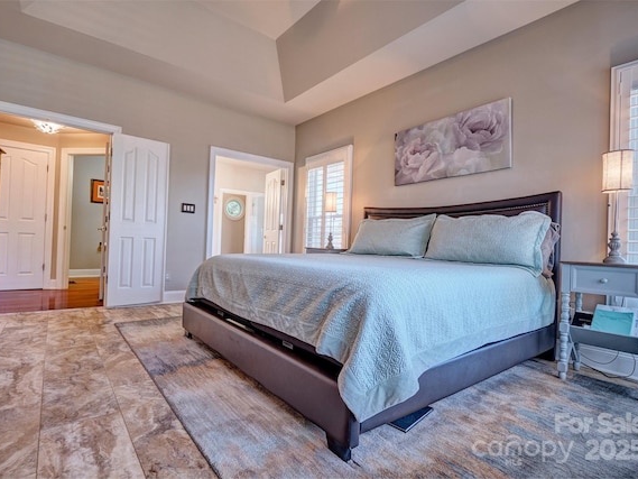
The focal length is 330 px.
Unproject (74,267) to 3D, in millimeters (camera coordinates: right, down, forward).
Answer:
(-4821, 554, 6338)

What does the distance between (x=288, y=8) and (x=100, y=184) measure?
204 inches

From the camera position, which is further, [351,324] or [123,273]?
[123,273]

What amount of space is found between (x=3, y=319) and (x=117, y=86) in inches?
108

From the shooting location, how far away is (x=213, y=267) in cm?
253

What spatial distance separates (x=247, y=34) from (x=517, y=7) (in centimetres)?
276

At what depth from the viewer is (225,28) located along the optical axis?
3.67 m

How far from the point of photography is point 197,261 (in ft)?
14.7

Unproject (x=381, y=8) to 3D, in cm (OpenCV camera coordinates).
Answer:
(55, -205, 292)

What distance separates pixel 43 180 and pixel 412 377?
627 centimetres

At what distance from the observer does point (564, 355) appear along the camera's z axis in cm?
214

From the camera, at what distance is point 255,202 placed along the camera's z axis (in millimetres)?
8448

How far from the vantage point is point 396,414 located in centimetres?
136

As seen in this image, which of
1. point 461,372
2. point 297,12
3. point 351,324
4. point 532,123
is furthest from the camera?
point 297,12

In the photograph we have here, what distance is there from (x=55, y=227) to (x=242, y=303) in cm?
491

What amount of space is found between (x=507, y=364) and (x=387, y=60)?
2.94 meters

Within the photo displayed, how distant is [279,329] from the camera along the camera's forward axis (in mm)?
1686

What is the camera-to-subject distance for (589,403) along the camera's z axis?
181cm

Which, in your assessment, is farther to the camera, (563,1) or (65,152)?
(65,152)

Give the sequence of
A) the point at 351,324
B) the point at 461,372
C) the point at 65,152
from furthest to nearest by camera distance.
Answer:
the point at 65,152, the point at 461,372, the point at 351,324

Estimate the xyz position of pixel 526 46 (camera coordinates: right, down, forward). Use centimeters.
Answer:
(177, -165, 285)

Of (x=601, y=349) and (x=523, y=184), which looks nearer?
(x=601, y=349)

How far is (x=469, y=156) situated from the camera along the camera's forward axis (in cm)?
320
